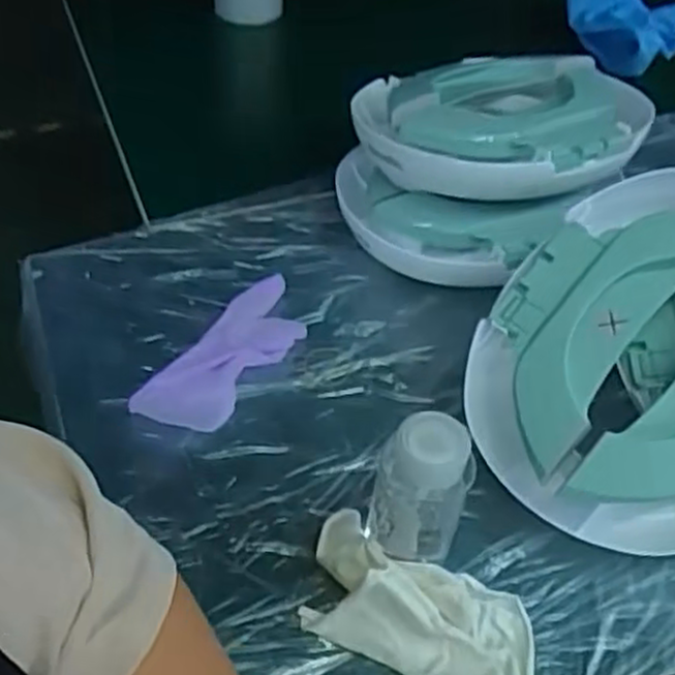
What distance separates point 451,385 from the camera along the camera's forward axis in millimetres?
687

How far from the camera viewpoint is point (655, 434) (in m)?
0.557

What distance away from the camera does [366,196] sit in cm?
79.9

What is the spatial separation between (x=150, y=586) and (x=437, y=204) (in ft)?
1.571

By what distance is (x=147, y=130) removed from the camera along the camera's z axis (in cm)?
156.5

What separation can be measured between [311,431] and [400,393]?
8.9 centimetres

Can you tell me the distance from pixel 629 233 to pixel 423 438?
9.55 inches

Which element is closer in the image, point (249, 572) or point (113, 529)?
point (113, 529)

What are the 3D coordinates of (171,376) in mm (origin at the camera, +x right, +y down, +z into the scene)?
(-142, 33, 668)

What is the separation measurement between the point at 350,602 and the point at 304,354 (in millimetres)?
246

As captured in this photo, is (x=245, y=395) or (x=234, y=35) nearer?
(x=245, y=395)

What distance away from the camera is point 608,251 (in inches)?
23.88

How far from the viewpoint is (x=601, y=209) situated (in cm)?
61.8

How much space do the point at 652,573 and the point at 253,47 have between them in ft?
3.266

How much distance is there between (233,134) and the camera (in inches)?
58.42

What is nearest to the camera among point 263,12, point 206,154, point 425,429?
point 425,429

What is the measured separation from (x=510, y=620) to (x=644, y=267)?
27.3 centimetres

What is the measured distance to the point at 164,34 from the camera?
1.366 meters

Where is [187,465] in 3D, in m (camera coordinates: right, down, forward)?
(-0.118, 0.101, 0.617)

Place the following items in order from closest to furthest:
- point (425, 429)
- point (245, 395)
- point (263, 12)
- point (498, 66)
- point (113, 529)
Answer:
point (113, 529)
point (425, 429)
point (245, 395)
point (498, 66)
point (263, 12)

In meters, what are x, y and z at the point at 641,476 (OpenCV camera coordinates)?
(0.210, 0.096, 0.556)

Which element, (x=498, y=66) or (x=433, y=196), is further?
(x=498, y=66)

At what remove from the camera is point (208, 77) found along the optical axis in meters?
1.402
